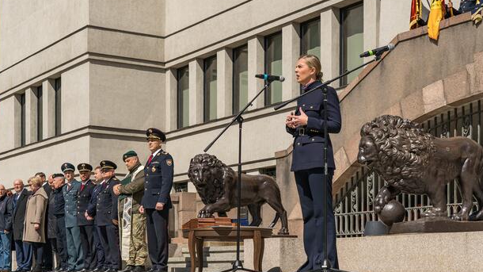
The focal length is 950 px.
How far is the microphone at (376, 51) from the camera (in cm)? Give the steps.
Edge pixels: (360, 57), (394, 46)
Real size parallel to the image plane ≈ 35.4 cm
Size in the image = √((394 − 360)² + (57 − 46)²) = 36 px
Depth = focal length × real size ÷ size in the image = 950 × 35.4 ÷ 36 = 934.2 cm
